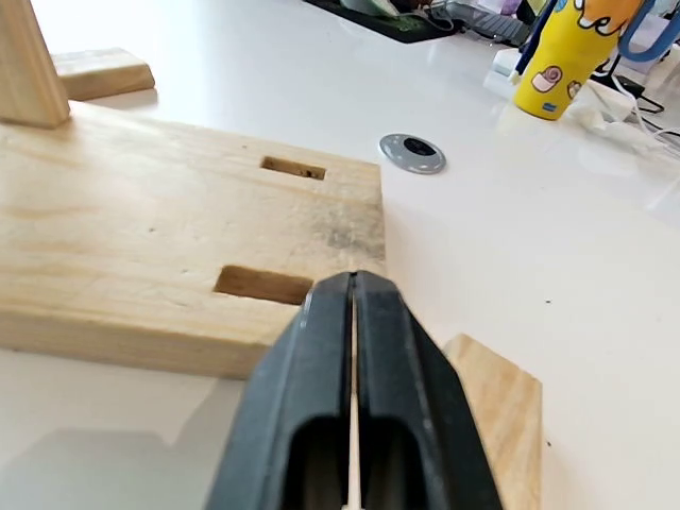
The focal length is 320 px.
Of the spot at pixel column 367, row 33 and the spot at pixel column 187, row 397, the more remote from the camera is the spot at pixel column 367, row 33.
Between the spot at pixel column 125, row 62 and the spot at pixel column 447, row 325, the nearer to the camera turns out to be the spot at pixel column 447, row 325.
Looking at the spot at pixel column 203, row 274 and the spot at pixel column 24, row 84, the camera sits closer to the spot at pixel column 203, row 274.
The spot at pixel column 523, row 439 sits 112 mm from the camera.
The spot at pixel column 367, row 33 lies at a distance from the spot at pixel column 24, row 84 of about 526 mm.
